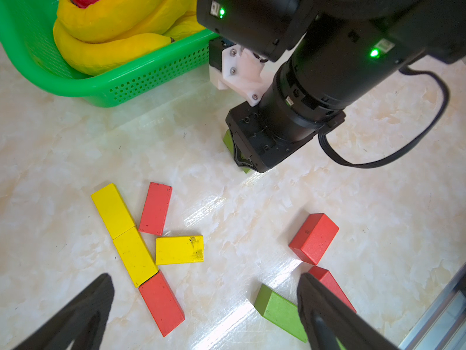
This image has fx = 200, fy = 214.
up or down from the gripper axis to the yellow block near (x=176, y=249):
Down.
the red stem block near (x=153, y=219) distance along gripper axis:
0.14 m.
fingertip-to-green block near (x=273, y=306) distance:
0.19 m.
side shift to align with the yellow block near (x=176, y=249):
0.04 m left.
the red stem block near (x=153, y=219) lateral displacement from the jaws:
0.07 m left.
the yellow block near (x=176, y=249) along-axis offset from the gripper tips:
0.12 m.
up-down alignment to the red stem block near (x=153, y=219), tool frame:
0.08 m down.
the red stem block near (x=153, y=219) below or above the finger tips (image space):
Above.
